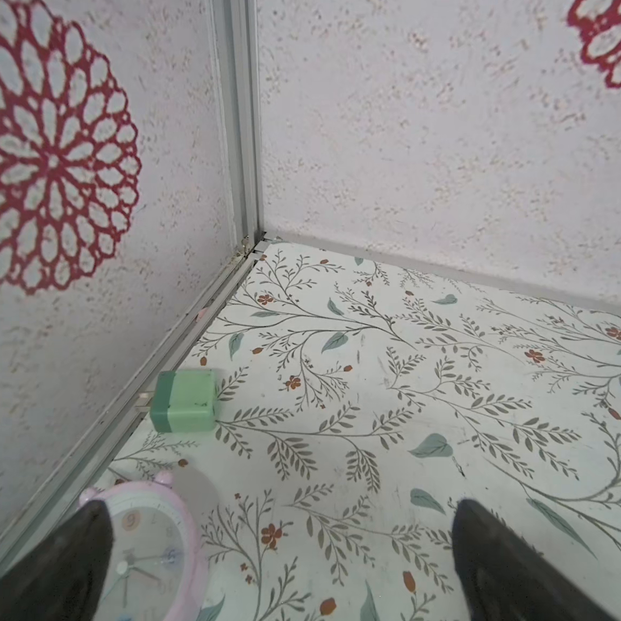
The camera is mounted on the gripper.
How far does the camera sit from the small green block in inches? No need to be exact.
11 inches.
How far does the camera sit from the pink alarm clock in inches? No need to be exact.
8 inches.
Does the small green block measure less than 1.4 inches from side to side?
Nope.
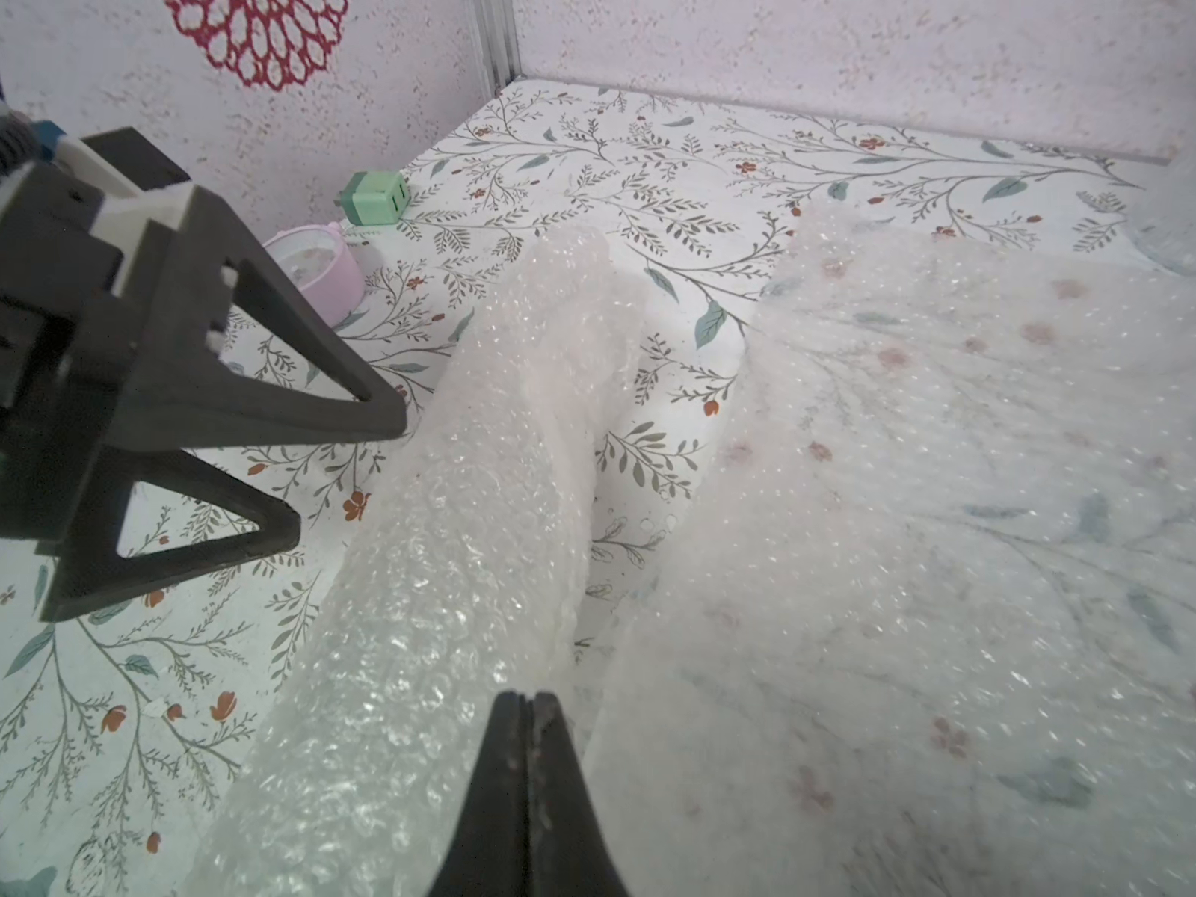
How far does the camera sit from the green plug in inches? No need to be exact.
17 inches.
Does the green plug measure less than 4.7 inches from side to side?
Yep.
